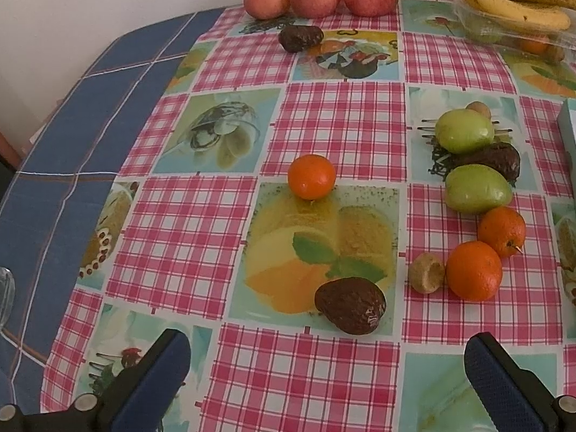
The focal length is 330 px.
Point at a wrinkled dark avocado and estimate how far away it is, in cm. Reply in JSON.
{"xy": [352, 306], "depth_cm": 19.0}
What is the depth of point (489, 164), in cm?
22.7
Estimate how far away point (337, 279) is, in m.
0.226
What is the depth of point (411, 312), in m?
0.210
